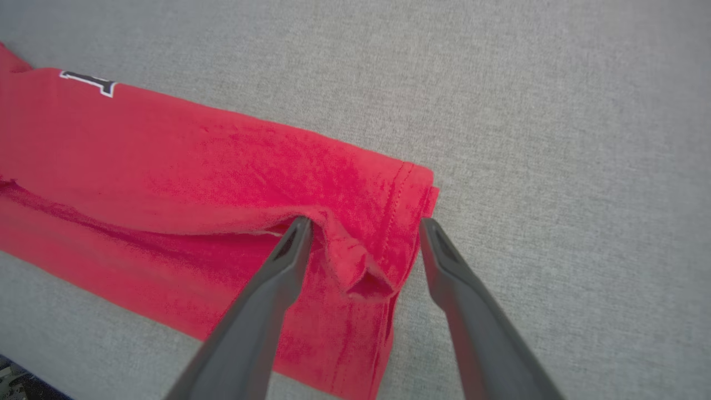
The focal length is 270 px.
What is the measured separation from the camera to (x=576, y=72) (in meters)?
0.17

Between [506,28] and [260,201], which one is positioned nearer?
[260,201]

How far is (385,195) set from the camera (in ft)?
0.48

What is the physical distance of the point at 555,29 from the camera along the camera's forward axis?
185 millimetres

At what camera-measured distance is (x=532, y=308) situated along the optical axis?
0.14 meters

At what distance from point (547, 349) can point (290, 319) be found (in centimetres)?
13.0

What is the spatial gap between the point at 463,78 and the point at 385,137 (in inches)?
2.60

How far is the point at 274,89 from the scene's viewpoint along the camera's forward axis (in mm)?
185

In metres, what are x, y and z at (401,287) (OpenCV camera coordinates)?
(0.025, 0.048, 0.146)

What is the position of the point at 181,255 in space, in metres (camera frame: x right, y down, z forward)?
(-0.098, 0.033, 0.154)

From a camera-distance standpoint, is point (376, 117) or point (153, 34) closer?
point (376, 117)

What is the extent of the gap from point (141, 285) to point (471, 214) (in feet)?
0.64

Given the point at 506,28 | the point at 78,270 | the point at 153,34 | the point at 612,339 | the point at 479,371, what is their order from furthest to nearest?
the point at 153,34
the point at 506,28
the point at 78,270
the point at 612,339
the point at 479,371

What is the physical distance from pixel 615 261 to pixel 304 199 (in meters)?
0.17

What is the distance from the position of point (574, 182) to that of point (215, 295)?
210mm

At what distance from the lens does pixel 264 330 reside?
0.07m

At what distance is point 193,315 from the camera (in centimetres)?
15.1

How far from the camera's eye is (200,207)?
163mm

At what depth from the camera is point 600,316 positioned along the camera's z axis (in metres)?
0.13

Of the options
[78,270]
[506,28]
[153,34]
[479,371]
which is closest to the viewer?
[479,371]

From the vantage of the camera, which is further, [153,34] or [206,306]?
[153,34]

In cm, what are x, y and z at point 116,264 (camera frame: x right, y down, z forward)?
(-14.1, 3.9, 15.7)

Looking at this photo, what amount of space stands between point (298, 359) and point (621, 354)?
0.16 meters
